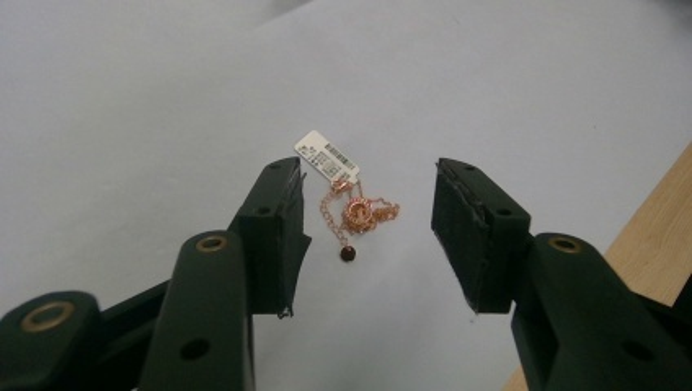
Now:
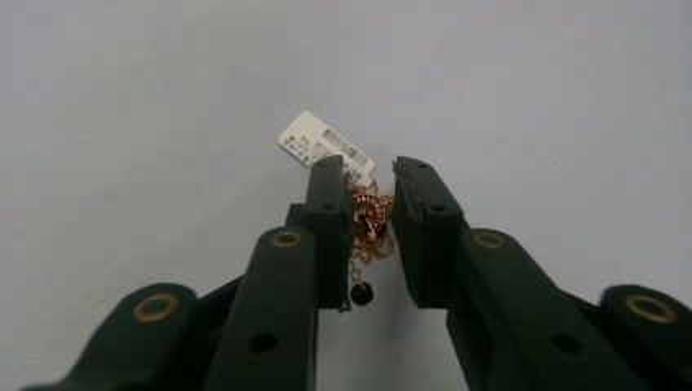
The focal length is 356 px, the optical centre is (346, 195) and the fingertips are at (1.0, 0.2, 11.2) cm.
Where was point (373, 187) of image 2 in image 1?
[358, 185]
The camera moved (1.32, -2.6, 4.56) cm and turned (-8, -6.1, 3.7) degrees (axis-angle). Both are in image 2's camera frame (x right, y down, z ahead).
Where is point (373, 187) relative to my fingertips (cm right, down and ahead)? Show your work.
Same point in image 1: (358, 185)
Lens distortion: small
Without the rotation = (358, 185) rotated by (8, 6.1, -3.7) degrees = (394, 132)
Shift in y = 132 − 187 = -55 px
Pixels from centre = 132 − 195 = -63 px
Depth = (focal length × move down − pixels from centre × move ahead) / shift = (356 × (-2.6) − (-63) × 4.56) / (-55) = (-925.6 − (-287.28)) / (-55) = -638.32 / (-55) = 11.6 cm
Right of the camera = (x − centre x) × depth / focal length = (373 − 346) × 11.6 / 356 = 0.9 cm
Down from the camera = (y − centre y) × depth / focal length = (187 − 195) × 11.6 / 356 = -0.3 cm
From the fingertips = (right, down, depth) − fingertips = (0.9, -0.3, 11.6) − (1.0, 0.2, 11.2) = (-0.1, -0.5, 0.4) cm
If I closed now, would that point be between the fingertips? maybe
